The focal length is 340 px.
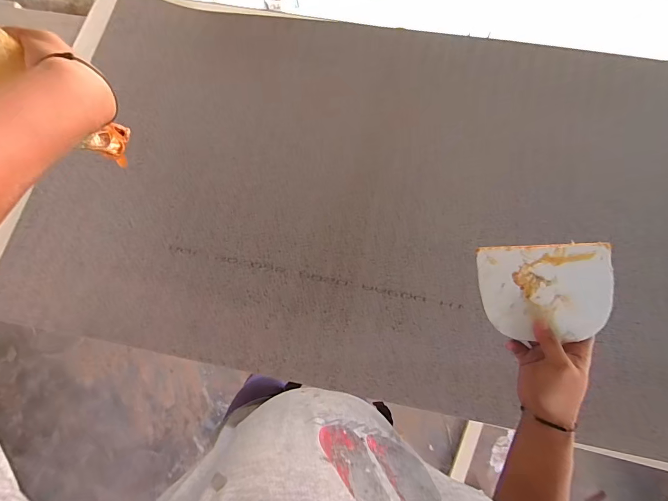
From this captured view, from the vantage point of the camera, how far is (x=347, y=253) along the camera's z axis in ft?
2.185

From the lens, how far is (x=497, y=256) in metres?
0.463

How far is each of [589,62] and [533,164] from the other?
29.4 centimetres

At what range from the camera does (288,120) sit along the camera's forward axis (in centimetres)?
75.0

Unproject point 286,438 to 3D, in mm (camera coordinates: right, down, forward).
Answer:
(-42, 164, 307)

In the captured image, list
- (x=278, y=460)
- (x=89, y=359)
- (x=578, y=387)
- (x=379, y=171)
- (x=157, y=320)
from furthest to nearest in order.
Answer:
(x=89, y=359)
(x=379, y=171)
(x=157, y=320)
(x=578, y=387)
(x=278, y=460)

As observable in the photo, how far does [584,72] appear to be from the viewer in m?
0.765

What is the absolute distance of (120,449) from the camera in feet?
4.355

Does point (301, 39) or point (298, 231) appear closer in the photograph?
point (298, 231)

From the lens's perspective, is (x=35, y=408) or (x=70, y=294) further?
(x=35, y=408)

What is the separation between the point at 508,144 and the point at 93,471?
1.737 meters

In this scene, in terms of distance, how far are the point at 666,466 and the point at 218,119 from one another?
3.271 ft

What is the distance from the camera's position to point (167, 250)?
0.674m

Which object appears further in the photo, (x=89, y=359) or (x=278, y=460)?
(x=89, y=359)

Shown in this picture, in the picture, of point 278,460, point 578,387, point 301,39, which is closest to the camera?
point 278,460

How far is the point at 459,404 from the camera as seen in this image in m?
0.564

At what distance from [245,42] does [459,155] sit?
1.863 feet

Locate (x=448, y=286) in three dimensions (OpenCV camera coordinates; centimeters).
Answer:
(21.0, 6.7, 64.1)

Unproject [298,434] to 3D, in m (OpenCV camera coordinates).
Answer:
(-0.032, 0.167, 0.318)

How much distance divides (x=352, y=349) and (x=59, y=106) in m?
0.512

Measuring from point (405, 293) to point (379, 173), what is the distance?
9.82 inches

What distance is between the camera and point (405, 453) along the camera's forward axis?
352 mm

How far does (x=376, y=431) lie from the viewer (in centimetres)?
38.8
